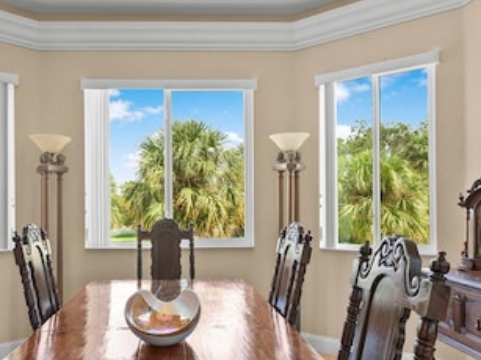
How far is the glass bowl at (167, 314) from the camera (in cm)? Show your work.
Edges: (123, 315), (200, 315)
Real span ≈ 26.0 cm
Span in pixels = 200 - 123 = 77 px
Focal length ≈ 510 px
Depth = focal length × real span / span in pixels = 510 × 26.0 / 77 = 172.2 cm
